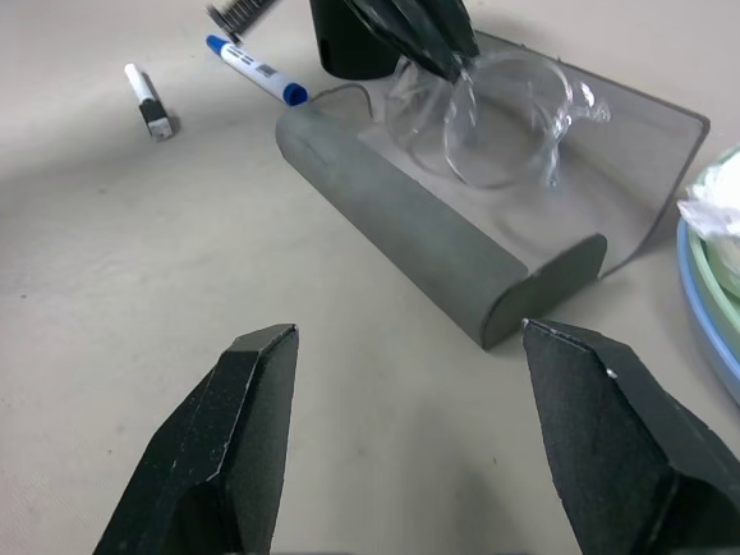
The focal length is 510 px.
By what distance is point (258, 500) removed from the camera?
0.07 metres

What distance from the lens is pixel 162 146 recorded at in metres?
0.23

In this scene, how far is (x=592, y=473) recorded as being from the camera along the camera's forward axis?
73 millimetres

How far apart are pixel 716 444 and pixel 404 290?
10.1 cm

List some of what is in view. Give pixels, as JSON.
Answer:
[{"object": "light blue plate", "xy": [716, 365]}, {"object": "black cup", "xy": [352, 37]}]

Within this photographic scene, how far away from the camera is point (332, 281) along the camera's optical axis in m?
0.16

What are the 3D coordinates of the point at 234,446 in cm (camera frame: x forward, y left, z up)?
(6.1, 1.7, -2.1)

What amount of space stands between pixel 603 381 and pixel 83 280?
0.17 metres

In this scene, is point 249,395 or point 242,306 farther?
point 242,306

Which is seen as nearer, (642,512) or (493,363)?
(642,512)

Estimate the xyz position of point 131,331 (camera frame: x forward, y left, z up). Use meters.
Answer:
(0.155, 0.075, -0.017)

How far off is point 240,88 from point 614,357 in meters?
0.24

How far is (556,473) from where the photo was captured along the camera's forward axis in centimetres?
8.7

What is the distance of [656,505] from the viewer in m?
0.06

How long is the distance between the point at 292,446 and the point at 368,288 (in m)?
0.07

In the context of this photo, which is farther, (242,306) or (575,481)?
(242,306)

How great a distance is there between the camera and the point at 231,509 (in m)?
0.06

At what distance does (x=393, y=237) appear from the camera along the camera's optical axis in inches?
6.11
